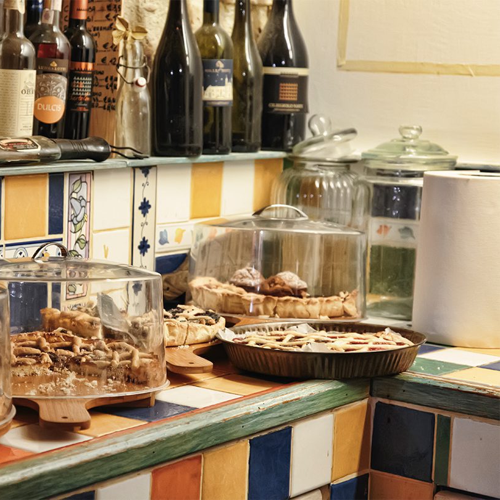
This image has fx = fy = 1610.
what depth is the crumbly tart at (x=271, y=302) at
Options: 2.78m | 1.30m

2.78m

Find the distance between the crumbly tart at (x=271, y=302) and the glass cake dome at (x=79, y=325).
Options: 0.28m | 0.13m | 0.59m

0.59m

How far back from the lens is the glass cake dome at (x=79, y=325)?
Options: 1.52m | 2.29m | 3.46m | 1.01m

2.29m

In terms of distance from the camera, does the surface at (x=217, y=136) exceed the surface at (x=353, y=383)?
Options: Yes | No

Yes

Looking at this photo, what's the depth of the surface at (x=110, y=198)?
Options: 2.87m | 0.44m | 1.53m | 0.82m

2.87m

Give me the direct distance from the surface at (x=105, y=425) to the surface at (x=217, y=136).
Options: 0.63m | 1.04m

1.04m

